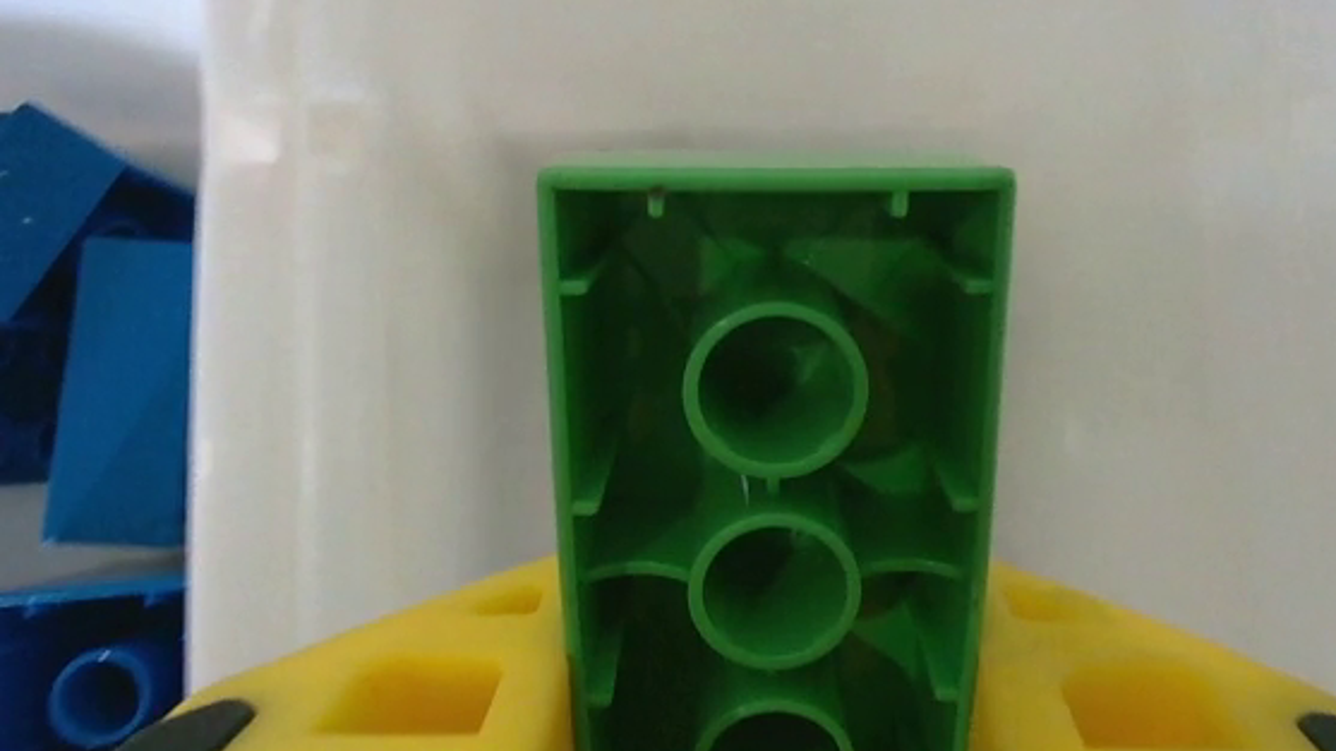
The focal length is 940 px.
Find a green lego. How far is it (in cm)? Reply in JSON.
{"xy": [797, 579], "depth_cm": 7.7}
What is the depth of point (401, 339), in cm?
11.1
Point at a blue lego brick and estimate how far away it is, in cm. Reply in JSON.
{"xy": [121, 442], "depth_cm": 14.2}
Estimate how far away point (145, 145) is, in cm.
16.4
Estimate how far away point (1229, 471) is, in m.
0.115
